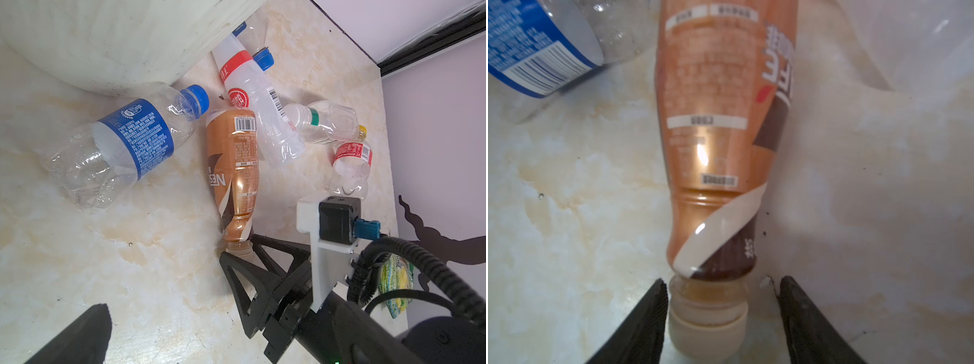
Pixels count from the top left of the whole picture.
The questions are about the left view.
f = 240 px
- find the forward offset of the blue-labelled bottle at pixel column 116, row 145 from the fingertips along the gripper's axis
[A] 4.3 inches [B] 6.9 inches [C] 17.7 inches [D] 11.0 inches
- A
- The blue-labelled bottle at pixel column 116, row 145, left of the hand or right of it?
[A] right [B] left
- B
